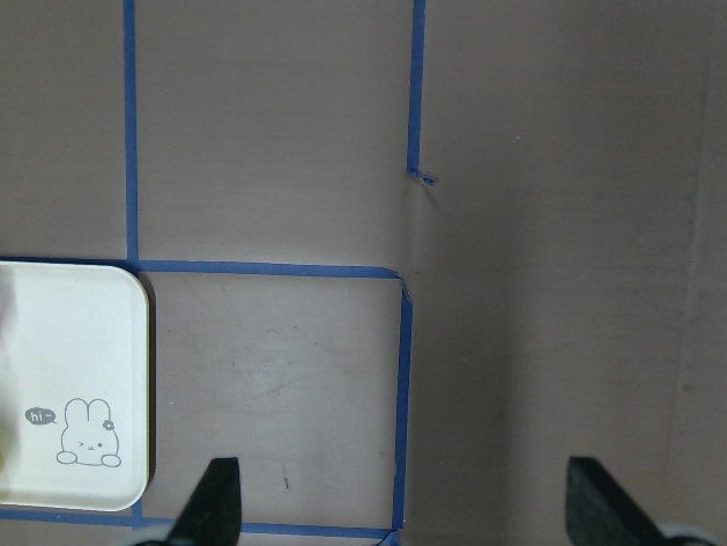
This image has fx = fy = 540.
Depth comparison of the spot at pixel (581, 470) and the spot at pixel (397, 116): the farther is the spot at pixel (397, 116).
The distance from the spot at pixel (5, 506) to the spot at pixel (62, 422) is one hundred four millimetres.
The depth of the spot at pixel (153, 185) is four hundred sixty-three millimetres.
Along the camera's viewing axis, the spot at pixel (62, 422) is four hundred eighty-seven millimetres out.
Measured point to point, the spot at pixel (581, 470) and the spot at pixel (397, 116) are three hundred sixty-two millimetres apart.
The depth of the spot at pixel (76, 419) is four hundred eighty-seven millimetres.
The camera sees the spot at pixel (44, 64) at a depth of four hundred fifty-four millimetres.
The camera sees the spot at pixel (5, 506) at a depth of five hundred millimetres.
